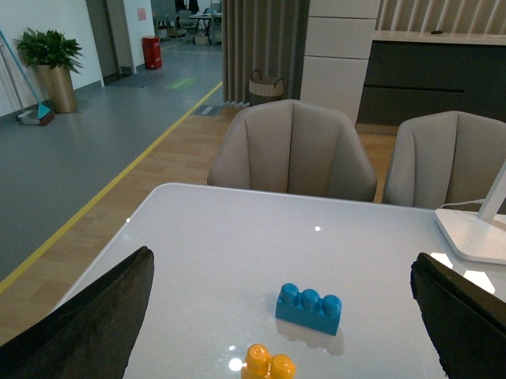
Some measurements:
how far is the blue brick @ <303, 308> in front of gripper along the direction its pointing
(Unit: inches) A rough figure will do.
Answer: 9 in.
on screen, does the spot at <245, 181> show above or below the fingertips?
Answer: In the picture, the spot at <245, 181> is above the fingertips.
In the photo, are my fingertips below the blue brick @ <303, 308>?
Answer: No.
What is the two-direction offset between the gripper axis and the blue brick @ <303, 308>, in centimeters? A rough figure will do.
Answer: The gripper should go 7 cm to the right and 30 cm down.
